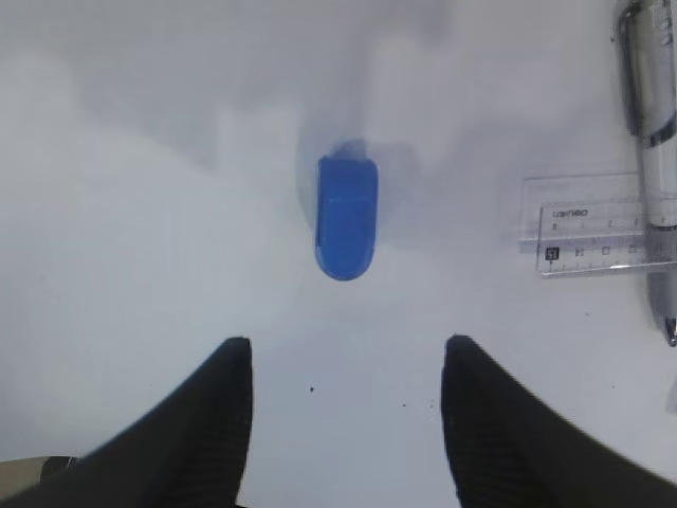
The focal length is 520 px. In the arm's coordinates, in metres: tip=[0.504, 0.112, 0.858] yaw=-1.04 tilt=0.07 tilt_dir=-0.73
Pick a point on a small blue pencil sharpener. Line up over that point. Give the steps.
Small blue pencil sharpener: pixel (346, 180)
Where the gripper would land: (337, 284)
Error right in the image ≈ 0.003 m
Error up in the image ≈ 0.032 m
Image right, in the arm's axes = (cos(yaw), sin(yaw)) = (cos(-1.04), sin(-1.04)) = (0.506, -0.862)
Image up, in the arm's axes = (-sin(yaw), cos(yaw)) = (0.862, 0.506)
Move = error right * image right + error up * image up = 0.003 * (0.506, -0.862) + 0.032 * (0.862, 0.506) = (0.029, 0.014) m
Target = tip + move = (0.504, 0.112) + (0.029, 0.014) = (0.533, 0.126) m
Distance to move = sqrt(0.029^2 + 0.014^2) = 0.032 m
Already lined up (within 0.02 m)? 0.032 >= 0.02, so no
